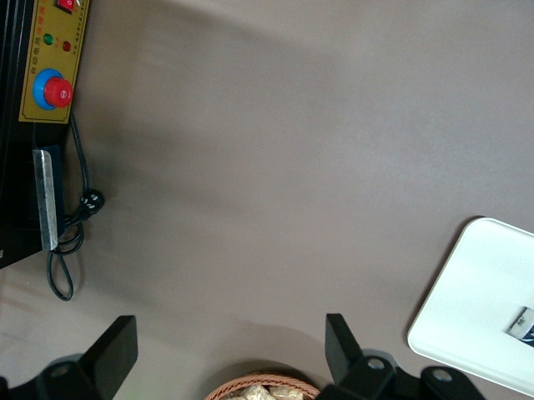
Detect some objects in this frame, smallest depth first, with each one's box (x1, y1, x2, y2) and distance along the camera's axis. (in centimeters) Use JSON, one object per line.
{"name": "white tray", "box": [408, 218, 534, 397], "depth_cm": 52.6}
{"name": "brown wicker basket", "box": [204, 372, 320, 400], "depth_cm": 54.4}

